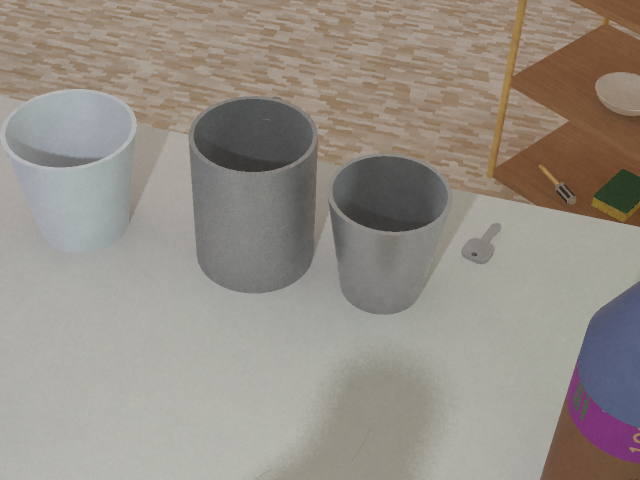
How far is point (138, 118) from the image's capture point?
6.539ft

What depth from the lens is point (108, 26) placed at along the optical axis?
7.303ft

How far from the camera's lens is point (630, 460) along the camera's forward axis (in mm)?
473

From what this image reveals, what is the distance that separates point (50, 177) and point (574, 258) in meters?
0.35

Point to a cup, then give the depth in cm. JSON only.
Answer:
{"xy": [387, 205], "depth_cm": 67.1}

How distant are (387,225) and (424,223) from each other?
2.9 cm

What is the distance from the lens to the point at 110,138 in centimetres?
70.0

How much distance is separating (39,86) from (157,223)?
56.87 inches

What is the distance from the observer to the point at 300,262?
0.67 meters

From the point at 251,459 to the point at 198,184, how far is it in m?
0.17

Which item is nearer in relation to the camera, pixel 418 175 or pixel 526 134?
pixel 418 175

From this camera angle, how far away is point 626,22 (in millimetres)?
1523

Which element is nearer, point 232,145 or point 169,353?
point 169,353

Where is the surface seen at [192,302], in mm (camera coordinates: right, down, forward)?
(-81, 40, 663)

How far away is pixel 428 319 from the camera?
65.9 centimetres

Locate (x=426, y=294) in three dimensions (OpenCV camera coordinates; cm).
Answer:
(6.9, 3.5, 67.5)

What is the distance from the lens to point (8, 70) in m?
2.10

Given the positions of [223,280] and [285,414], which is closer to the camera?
[285,414]
